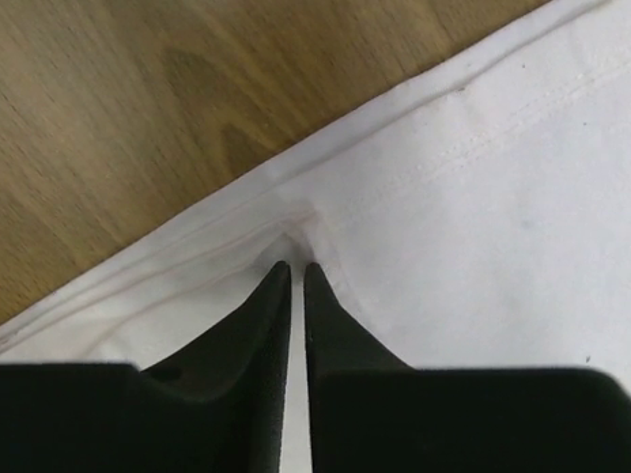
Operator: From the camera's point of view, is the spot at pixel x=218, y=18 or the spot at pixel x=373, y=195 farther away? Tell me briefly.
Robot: The spot at pixel x=373, y=195, by depth.
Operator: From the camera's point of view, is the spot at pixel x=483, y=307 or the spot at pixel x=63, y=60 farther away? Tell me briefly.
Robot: The spot at pixel x=483, y=307, by depth.
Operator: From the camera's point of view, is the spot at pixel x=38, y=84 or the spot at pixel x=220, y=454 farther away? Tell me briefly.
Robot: The spot at pixel x=38, y=84, by depth.
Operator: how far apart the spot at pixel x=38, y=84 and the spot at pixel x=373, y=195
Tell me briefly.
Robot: Estimated: 92 mm.
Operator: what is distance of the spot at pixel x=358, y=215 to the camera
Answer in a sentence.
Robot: The camera is 153 mm from the spot at pixel x=358, y=215.
